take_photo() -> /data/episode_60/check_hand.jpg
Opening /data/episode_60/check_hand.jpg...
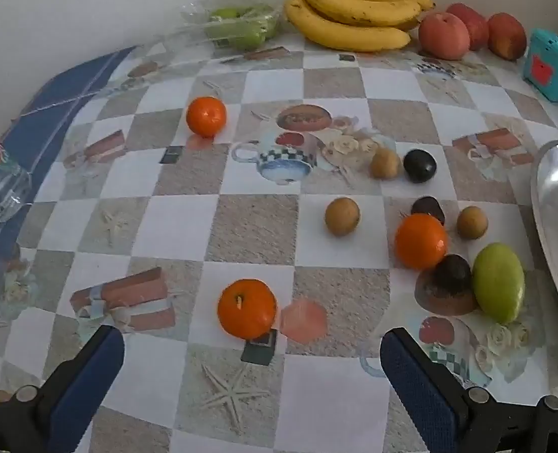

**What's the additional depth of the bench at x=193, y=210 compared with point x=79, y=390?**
18.8 cm.

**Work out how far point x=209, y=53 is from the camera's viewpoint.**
40.6 cm.

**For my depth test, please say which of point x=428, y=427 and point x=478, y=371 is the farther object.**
Point x=478, y=371.

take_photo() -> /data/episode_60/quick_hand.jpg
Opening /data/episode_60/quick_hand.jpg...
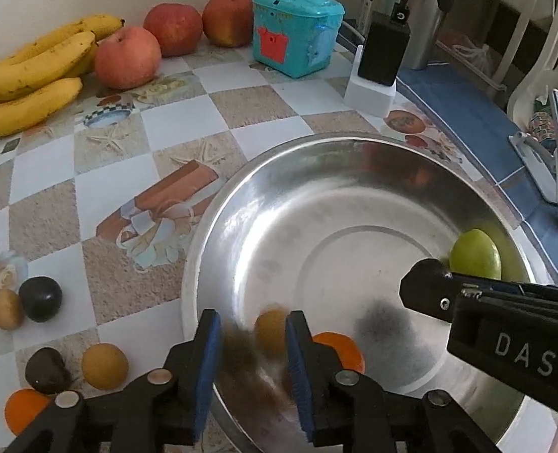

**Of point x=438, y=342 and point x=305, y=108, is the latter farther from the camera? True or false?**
True.

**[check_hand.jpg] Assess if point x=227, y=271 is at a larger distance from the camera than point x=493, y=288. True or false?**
True.

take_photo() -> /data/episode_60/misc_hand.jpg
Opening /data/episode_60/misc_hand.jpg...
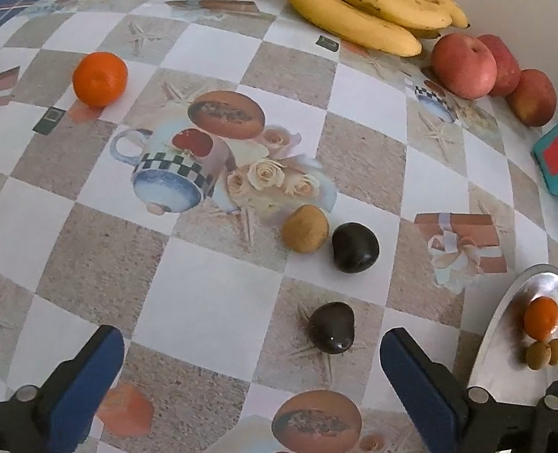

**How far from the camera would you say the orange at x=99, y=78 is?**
16.1 cm.

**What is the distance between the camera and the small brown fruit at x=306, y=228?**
16.1 cm.

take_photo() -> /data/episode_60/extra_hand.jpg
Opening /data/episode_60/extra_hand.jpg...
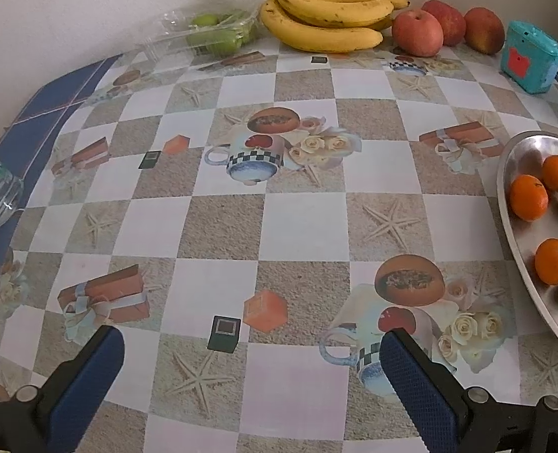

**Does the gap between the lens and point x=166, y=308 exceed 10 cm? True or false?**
True.

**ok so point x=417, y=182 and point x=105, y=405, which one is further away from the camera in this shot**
Point x=417, y=182.

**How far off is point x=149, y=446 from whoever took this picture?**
16.1 cm.

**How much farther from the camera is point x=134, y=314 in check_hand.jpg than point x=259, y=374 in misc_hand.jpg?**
5.9 cm.

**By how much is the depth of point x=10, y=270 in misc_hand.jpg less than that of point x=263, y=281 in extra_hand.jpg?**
8.5 cm.

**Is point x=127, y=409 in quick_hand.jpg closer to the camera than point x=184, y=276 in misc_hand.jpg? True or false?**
True.

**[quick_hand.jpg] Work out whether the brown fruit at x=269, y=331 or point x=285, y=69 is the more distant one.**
Point x=285, y=69.

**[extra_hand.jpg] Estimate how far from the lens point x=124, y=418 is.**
17.2 cm.

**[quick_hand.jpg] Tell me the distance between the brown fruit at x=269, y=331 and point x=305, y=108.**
21.0 cm.

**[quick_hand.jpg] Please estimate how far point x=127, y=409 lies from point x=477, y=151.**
37.8 cm.

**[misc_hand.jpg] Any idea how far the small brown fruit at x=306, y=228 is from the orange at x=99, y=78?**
16.3 cm.

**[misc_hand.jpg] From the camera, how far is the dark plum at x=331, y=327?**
14.6 cm.

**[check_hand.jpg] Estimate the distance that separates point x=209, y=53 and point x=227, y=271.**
35.5 cm.

